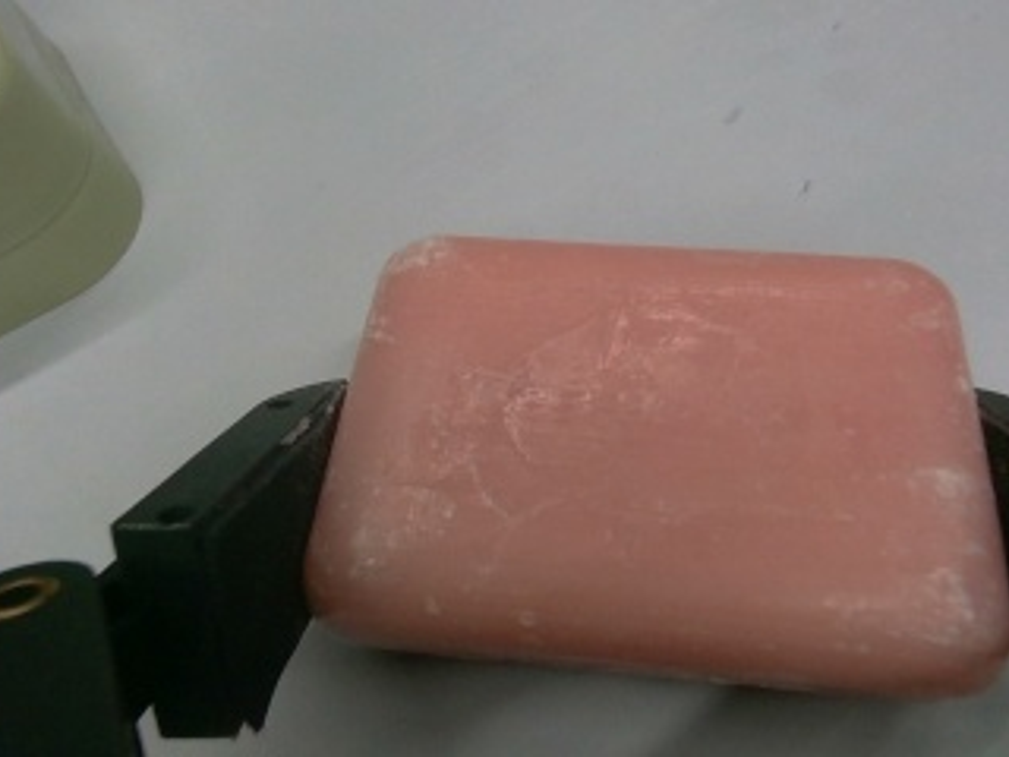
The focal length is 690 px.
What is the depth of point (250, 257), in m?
0.12
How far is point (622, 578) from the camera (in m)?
0.07
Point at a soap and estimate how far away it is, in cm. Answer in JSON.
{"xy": [657, 481], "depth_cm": 6.9}
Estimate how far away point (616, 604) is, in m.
0.07
